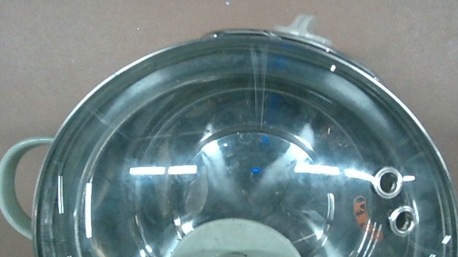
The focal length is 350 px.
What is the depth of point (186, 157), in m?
0.21
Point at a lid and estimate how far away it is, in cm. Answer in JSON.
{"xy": [261, 127], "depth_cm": 20.5}
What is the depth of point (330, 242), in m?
0.21
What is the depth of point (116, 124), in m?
0.19
